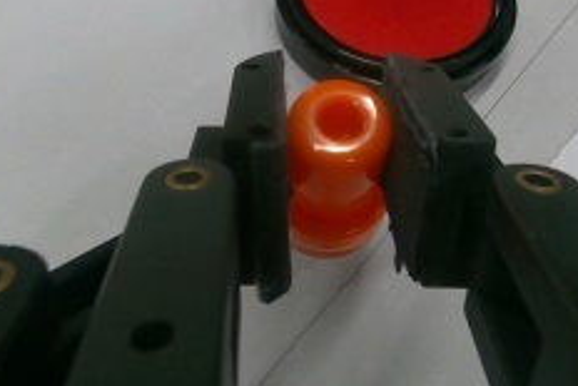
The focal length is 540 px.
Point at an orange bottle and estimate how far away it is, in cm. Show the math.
Pixel: (337, 113)
Edges: (341, 80), (341, 255)
Apparent span = 255 − 80 = 175 px
Physical span ≈ 3.4 cm
Distance from the camera = focal length × physical span / apparent span = 540 × 3.4 / 175 = 10.5 cm
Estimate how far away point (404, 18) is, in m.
0.148
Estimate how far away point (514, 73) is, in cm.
15.5
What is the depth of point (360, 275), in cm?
12.5
